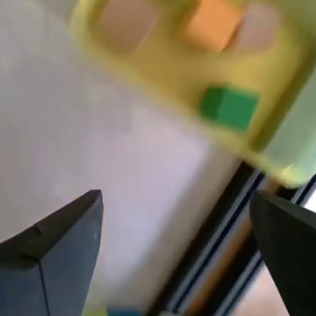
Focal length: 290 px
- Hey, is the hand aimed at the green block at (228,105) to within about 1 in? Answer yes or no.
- no
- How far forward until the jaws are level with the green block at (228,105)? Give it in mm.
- 113 mm
